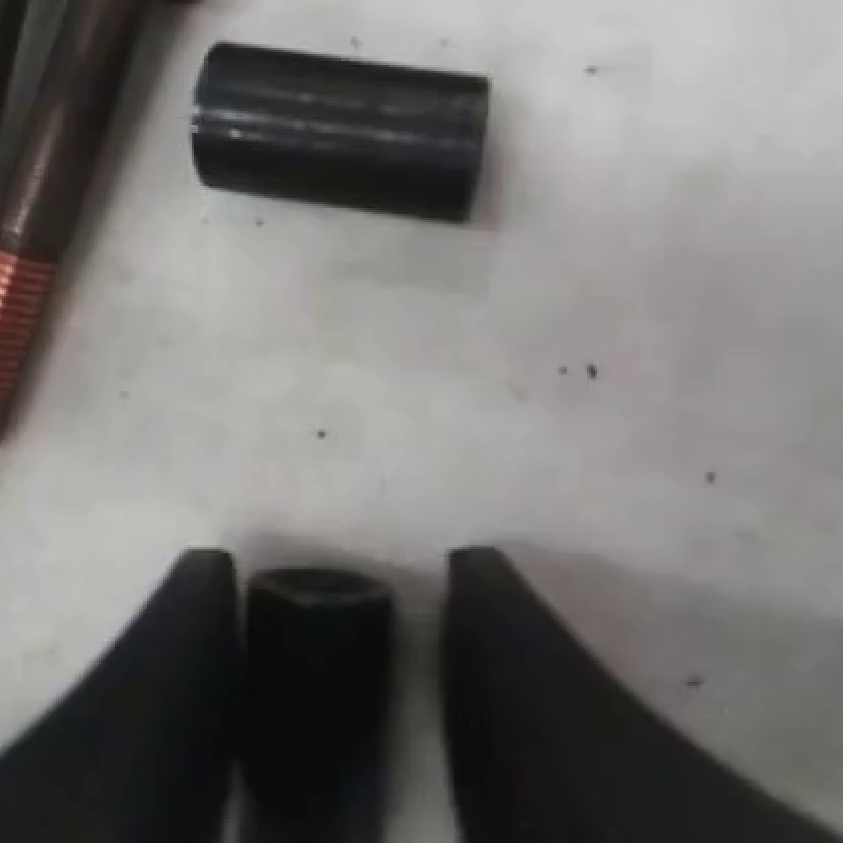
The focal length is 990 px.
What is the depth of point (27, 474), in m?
0.14
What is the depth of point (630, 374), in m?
0.13
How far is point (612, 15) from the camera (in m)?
0.13
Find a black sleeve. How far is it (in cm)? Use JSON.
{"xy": [315, 696], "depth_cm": 10.8}
